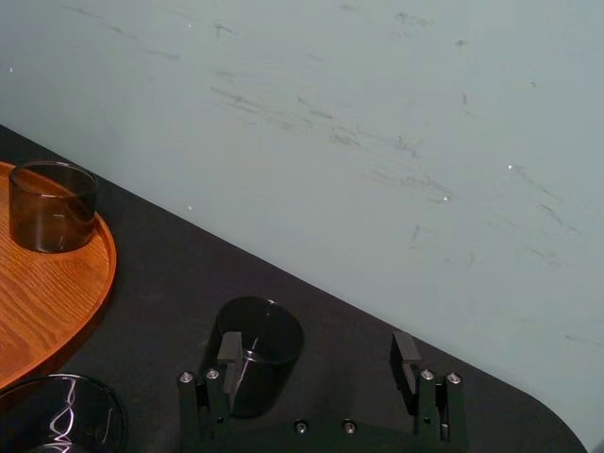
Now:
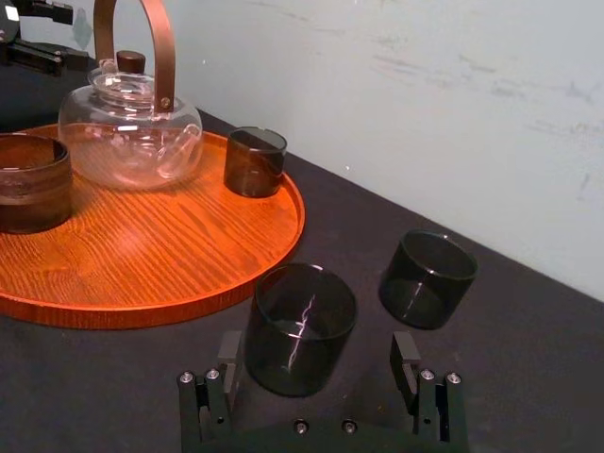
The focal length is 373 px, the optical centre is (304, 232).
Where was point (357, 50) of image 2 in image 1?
[193, 80]
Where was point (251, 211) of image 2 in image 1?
[42, 274]
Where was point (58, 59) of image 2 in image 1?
out of view
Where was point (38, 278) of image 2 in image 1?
out of view
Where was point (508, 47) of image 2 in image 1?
[343, 96]
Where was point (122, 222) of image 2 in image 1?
out of view
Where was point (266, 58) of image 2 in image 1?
[89, 76]
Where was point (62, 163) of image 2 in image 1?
out of view
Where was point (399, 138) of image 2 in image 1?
[242, 179]
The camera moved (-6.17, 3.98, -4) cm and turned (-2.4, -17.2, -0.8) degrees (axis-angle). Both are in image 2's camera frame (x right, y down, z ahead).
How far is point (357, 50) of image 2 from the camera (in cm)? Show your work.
In image 1: (193, 80)
Lens distortion: small
Without the rotation = (193, 80) rotated by (2.4, 17.2, 0.8) degrees = (309, 67)
Shift in x = 309 - 357 = -48 px
Pixels from centre = 309 - 304 = 5 px
Depth = (focal length * move right - pixels from centre * move ahead) / shift = (373 * (-6.17) - 5 * (-4)) / (-48) = (-2301.41 - (-20)) / (-48) = -2281.41 / (-48) = 47.5 cm
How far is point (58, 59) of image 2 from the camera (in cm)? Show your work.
In image 1: out of view, so can't triangulate
Depth by eye ≈ 34.3 cm
